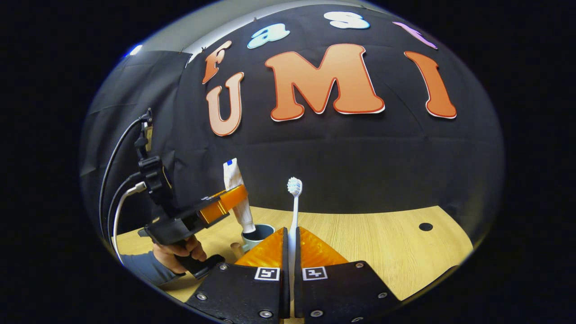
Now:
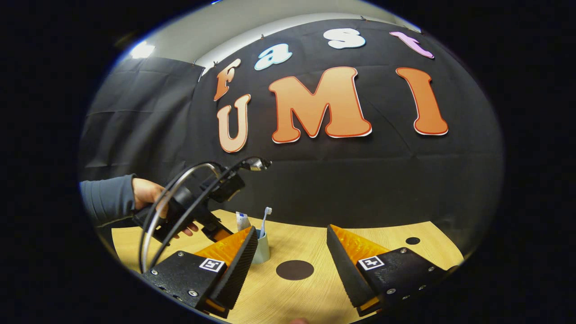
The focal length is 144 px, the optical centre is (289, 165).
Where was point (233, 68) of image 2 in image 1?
[223, 50]
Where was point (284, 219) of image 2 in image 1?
[288, 206]
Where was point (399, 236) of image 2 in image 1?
[411, 221]
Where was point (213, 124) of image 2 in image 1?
[202, 107]
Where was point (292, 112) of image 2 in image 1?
[294, 87]
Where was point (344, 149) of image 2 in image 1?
[355, 127]
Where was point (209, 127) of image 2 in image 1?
[198, 111]
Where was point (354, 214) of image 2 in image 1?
[365, 198]
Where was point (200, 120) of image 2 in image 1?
[187, 105]
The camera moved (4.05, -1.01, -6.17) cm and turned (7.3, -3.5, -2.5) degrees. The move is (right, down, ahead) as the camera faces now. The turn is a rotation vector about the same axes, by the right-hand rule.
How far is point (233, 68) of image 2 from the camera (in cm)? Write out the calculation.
In image 1: (223, 50)
Lens distortion: too large to triangulate
Depth ≈ 66.9 cm
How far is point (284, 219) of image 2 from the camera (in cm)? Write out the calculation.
In image 1: (288, 206)
Lens distortion: too large to triangulate
Depth ≈ 58.6 cm
